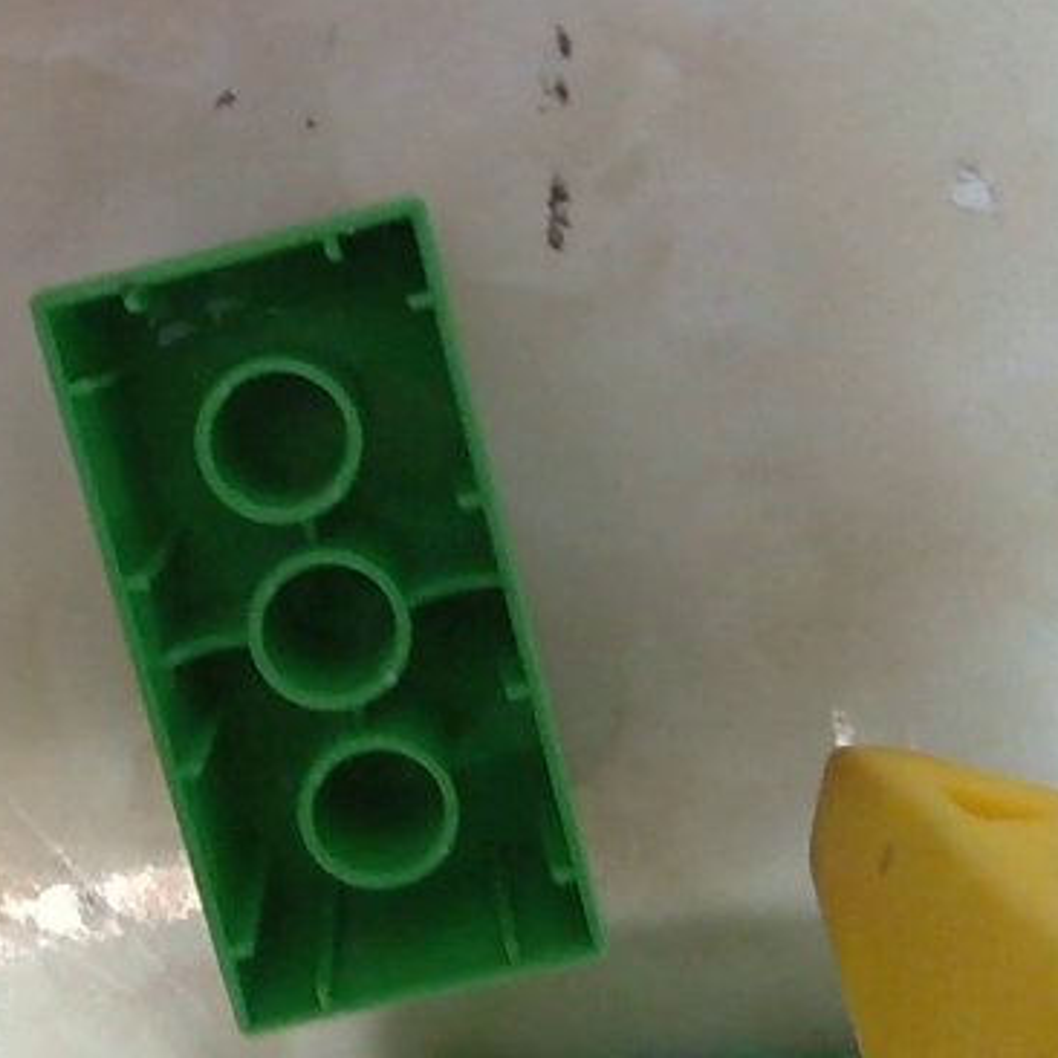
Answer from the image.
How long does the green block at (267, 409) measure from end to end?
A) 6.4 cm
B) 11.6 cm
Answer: A) 6.4 cm
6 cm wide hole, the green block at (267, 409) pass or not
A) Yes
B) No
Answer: A) Yes
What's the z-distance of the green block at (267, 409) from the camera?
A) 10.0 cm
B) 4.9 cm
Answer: A) 10.0 cm
